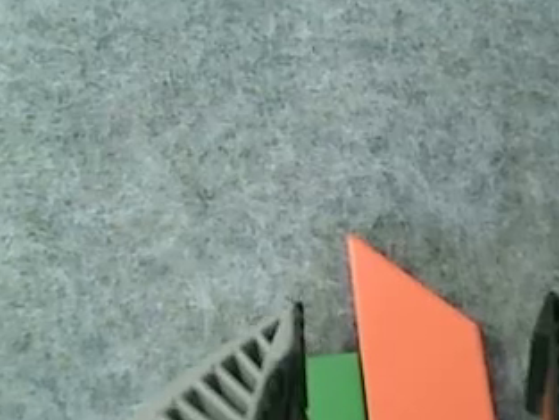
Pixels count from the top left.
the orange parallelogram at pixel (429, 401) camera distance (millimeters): 159
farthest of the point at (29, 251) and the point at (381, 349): point at (29, 251)
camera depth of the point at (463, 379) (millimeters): 160
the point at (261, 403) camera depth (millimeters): 102
